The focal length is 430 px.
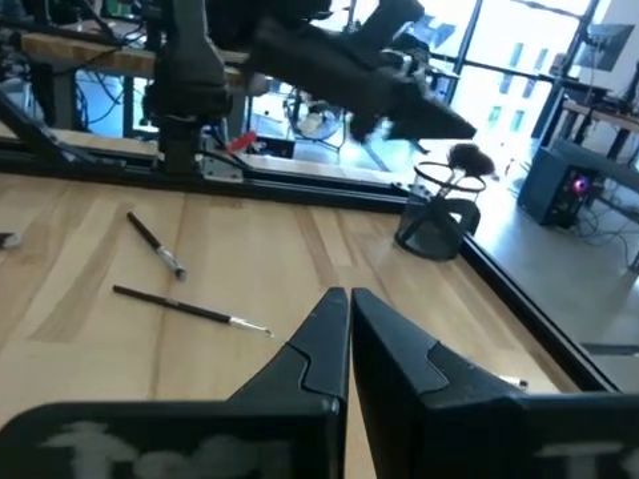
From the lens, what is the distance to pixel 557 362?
39.6 cm

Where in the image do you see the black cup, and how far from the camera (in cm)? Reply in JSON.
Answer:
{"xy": [437, 226], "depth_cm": 52.7}

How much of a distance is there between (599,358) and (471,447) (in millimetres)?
2232

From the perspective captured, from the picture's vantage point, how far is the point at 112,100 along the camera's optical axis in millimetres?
2144

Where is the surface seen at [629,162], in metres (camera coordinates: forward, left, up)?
(3.183, -2.286, 0.565)

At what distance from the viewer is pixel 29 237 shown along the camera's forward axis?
40.4 centimetres

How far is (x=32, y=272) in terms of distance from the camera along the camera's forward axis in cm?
36.2

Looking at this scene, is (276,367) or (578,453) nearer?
(578,453)

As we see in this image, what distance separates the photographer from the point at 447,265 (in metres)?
0.53

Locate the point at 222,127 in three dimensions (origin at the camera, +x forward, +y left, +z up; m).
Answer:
(0.619, 0.139, 0.162)

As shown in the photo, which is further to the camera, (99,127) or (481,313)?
(99,127)

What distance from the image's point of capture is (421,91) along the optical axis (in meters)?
0.36

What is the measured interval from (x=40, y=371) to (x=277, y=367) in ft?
0.92

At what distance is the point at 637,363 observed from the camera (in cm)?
187.9

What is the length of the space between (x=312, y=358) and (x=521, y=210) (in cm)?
368.0

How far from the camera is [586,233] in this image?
3204 mm

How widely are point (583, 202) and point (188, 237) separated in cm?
335.0

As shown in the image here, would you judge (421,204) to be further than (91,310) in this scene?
Yes
